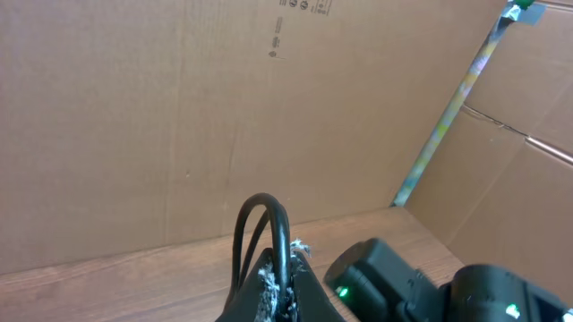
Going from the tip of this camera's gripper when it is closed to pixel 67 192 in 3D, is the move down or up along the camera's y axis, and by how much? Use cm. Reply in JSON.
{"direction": "down", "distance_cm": 2.9}

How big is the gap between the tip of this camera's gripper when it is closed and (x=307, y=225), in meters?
0.875

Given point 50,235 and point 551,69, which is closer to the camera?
point 50,235

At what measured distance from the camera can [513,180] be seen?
825 mm

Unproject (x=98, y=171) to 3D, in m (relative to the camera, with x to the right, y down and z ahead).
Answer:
(-0.379, 0.020, 0.580)

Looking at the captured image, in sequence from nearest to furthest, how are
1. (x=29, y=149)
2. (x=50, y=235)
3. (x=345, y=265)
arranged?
1. (x=345, y=265)
2. (x=29, y=149)
3. (x=50, y=235)

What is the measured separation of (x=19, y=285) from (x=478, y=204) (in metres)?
1.208

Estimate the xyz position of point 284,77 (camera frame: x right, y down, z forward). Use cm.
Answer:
(-0.7, -18.4, 63.7)

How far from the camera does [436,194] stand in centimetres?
104.0

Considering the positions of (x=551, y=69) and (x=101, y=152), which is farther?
(x=551, y=69)

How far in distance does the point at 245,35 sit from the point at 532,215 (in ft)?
2.872

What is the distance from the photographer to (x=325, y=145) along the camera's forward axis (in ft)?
2.635

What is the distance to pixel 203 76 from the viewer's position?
0.564 metres

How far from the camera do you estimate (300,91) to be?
2.212ft

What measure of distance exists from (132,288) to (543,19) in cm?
121.1

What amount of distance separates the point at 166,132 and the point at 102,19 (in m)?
0.223

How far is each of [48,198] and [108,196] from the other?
102mm

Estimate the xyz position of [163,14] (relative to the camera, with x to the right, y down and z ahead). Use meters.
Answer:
(-0.207, -0.245, 0.481)

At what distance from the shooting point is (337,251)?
880 mm

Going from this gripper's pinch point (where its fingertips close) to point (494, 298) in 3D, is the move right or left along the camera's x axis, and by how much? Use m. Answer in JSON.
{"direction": "right", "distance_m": 0.153}

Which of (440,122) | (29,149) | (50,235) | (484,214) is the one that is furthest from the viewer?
(440,122)

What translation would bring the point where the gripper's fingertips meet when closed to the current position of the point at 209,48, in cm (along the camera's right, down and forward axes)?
(-14.4, -24.4, 44.5)

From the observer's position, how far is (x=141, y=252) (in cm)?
72.7

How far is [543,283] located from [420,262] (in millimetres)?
302

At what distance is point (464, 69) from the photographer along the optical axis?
856 mm

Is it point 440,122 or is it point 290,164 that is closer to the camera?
point 290,164

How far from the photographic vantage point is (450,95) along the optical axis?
2.958 ft
